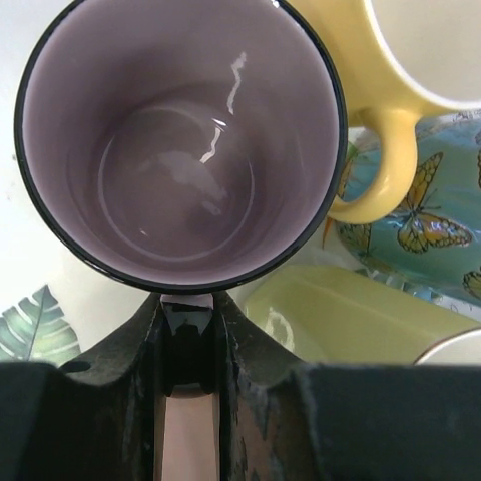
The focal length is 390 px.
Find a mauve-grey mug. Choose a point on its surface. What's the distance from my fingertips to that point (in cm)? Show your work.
Where the fingertips would meet: pixel (187, 295), depth ≈ 14.9 cm
Mauve-grey mug: pixel (179, 150), depth ≈ 16.5 cm
Forward = object depth - fingertip depth = 16.5 - 14.9 = 1.6 cm
Right of the fingertips ≈ -0.3 cm
Down from the fingertips ≈ -5.9 cm
Distance = √(forward² + right² + down²) = √(1.6² + (-0.3)² + (-5.9)²) = 6.1 cm
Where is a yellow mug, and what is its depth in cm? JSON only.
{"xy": [429, 51], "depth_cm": 13.4}
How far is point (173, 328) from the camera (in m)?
0.119
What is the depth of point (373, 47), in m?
0.106
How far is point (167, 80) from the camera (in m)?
0.142
